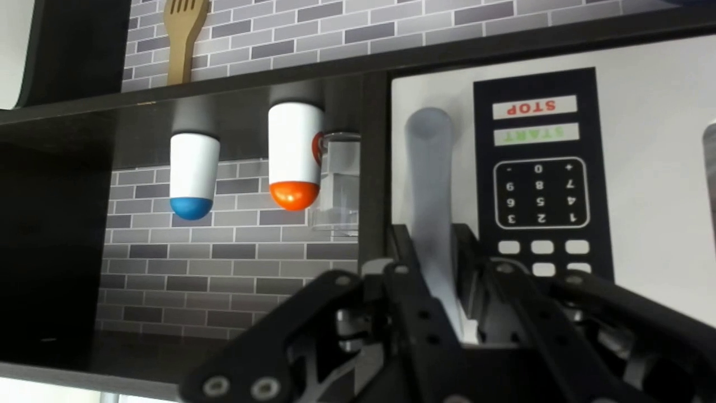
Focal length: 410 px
From this vantage point, how far off is the orange-topped shaker at 294,146? A rough figure will do. Use a full sentence. The distance from the camera to the orange-topped shaker at 294,146 is 239 mm.
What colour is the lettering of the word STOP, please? Red
What distance is there between the spot at pixel 84,261 and the spot at pixel 683,84? A rough figure will do. Use a full sentence. The real-world distance between the spot at pixel 84,261 and the spot at pixel 683,84 is approximately 465 mm.
Which is closer to where the photo was taken from, the grey vertical handle at 429,162 or the spot at pixel 187,66? Use a full sentence. In the depth comparison of the grey vertical handle at 429,162 and the spot at pixel 187,66, the closer one is the grey vertical handle at 429,162.
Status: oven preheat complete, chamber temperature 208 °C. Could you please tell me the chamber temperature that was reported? 208 °C
Tell me how far into the scene the blue-topped shaker at 194,168 sits, measured from the camera. A rough figure will do. Use a full sentence. Along the camera's viewing axis, the blue-topped shaker at 194,168 is 297 mm out.
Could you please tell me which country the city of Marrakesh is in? Marrakesh is in Morocco.
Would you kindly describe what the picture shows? An upside-down view shows a black gripper near a grey handle and a keypad panel, with two white shakers on a dark shelf and a wooden utensil nearby.
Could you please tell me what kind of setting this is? It looks like a kitchen area with dark shelving and a grey brick-patterned backdrop.
